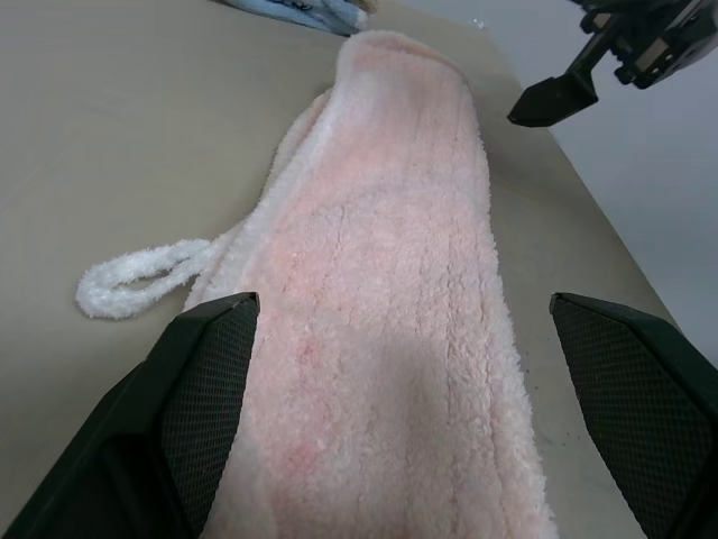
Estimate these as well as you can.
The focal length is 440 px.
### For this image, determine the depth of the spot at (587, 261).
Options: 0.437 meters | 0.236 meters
0.236 meters

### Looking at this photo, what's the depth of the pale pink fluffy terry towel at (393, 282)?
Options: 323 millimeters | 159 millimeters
159 millimeters

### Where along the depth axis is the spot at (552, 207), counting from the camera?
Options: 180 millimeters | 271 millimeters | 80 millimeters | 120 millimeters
271 millimeters

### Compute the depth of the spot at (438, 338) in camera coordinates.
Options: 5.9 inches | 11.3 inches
5.9 inches

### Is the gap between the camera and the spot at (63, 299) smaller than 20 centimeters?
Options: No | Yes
Yes

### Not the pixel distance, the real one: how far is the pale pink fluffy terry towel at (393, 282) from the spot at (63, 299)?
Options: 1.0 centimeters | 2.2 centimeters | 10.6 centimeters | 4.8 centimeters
10.6 centimeters

